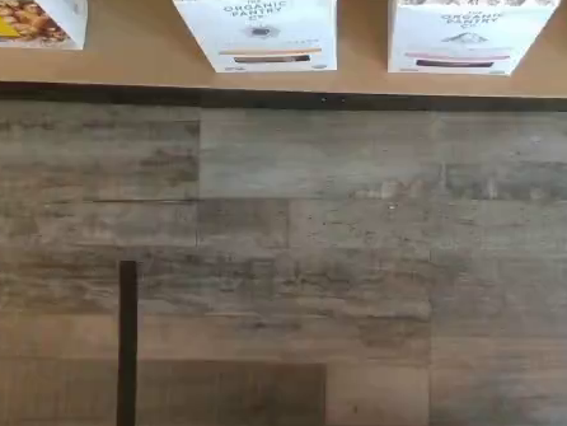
the point at (383, 171) distance from lens:
81.3 centimetres
depth at the point at (468, 146):
80.8 centimetres
the point at (495, 261) observed depth:
78.8 centimetres
the point at (426, 230) z distance from camera:
79.9 centimetres
sensor-to-point at (121, 394) distance:
80.7 centimetres
dist the point at (120, 389) to the point at (383, 171):
35.9 centimetres
the point at (120, 389) observed depth:
80.8 centimetres
